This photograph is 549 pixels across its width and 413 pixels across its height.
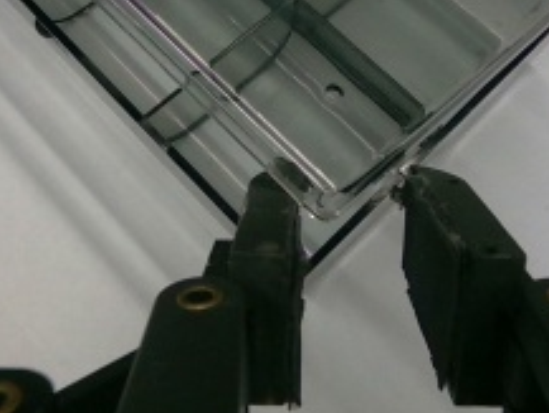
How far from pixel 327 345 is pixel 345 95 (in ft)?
0.262

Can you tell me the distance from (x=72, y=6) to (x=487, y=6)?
144 mm

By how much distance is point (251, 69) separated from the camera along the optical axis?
0.181 meters

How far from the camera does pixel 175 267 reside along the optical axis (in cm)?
16.7

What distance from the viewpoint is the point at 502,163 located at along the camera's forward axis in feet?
0.575

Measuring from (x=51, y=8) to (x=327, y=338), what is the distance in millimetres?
143

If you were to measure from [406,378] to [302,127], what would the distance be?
0.271 feet

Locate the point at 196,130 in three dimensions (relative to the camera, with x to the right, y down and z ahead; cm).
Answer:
(-2.5, -2.4, 17.7)

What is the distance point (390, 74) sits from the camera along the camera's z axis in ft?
0.598

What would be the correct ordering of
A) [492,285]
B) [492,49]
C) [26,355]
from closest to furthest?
[492,285]
[26,355]
[492,49]

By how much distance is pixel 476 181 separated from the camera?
0.569ft

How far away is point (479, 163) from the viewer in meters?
0.175

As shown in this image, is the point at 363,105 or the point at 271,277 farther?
the point at 363,105

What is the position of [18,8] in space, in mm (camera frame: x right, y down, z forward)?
(-88, -68, 191)

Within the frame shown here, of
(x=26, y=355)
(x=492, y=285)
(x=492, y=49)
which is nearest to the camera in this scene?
(x=492, y=285)

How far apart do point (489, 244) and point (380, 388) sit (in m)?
0.095

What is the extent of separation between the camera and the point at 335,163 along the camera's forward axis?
0.573 feet

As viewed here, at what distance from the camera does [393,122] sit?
17.6cm

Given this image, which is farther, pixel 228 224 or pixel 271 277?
pixel 228 224

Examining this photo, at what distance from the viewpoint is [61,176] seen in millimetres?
175

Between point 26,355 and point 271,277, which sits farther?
point 26,355

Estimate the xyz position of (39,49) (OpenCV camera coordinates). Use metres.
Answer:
(-0.079, -0.053, 0.187)
